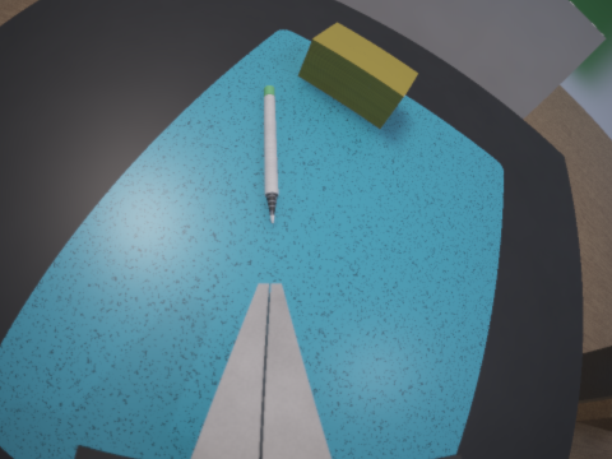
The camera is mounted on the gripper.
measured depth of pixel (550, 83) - 51.8 cm
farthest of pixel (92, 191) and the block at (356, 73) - The block at (356, 73)
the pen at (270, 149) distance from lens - 23.3 cm
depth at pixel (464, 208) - 28.5 cm
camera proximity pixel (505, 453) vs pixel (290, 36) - Pixel (505, 453)
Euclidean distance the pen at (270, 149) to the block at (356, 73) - 10.3 cm
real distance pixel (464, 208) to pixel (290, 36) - 24.6 cm
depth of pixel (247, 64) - 27.8 cm
